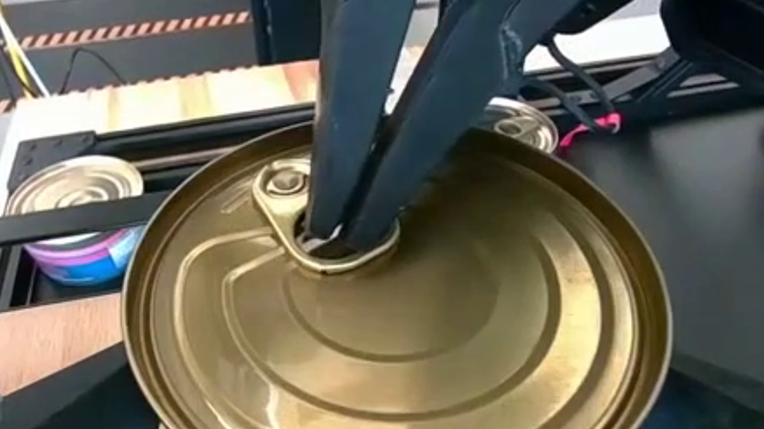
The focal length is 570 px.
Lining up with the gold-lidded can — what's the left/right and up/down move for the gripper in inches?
The offset is 0.0 in to the right and 0.4 in up.
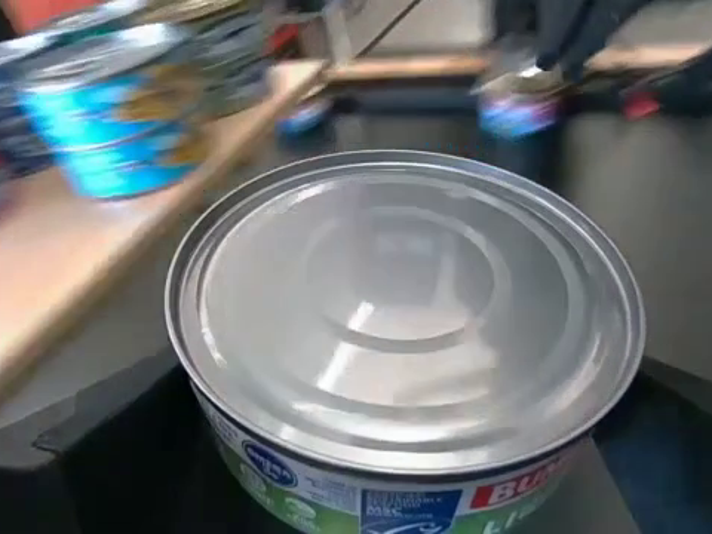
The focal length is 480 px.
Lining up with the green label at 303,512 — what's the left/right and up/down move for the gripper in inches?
The offset is 0.7 in to the left and 0.4 in down.
